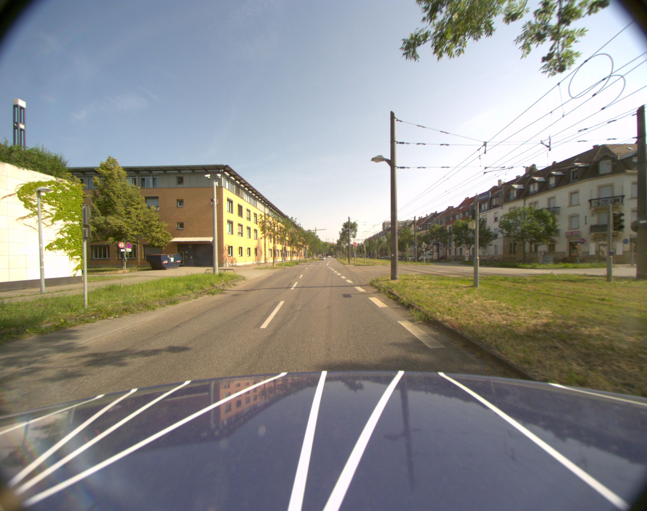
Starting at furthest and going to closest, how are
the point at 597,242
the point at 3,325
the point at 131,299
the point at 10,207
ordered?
the point at 597,242 → the point at 10,207 → the point at 131,299 → the point at 3,325

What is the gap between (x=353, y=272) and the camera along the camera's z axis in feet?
75.2

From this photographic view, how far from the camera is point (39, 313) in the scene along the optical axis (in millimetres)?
6035

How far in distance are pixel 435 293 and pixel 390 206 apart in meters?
4.73

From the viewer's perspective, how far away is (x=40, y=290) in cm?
1124

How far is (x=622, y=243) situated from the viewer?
84.7ft

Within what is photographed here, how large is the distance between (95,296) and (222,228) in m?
24.0

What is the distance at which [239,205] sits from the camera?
122 ft

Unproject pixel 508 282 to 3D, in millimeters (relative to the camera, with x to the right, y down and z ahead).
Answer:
(9271, 1231, 11462)

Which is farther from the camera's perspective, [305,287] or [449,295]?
[305,287]

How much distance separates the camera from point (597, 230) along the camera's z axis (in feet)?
98.8

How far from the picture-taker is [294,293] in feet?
34.4

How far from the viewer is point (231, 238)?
109 ft

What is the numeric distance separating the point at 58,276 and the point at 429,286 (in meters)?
19.4

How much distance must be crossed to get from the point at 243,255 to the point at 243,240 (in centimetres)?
241

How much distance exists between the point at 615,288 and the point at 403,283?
338 inches

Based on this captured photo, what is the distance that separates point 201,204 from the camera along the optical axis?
3121 cm

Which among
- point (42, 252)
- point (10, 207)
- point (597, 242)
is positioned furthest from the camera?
point (597, 242)

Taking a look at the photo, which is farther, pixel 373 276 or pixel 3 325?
pixel 373 276

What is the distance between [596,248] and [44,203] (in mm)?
54882

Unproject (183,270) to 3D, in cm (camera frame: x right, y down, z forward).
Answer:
(-1664, 142, 2666)

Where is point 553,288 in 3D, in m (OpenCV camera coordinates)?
(9.91, 1.32, 9.85)

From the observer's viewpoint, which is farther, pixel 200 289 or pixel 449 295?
pixel 200 289
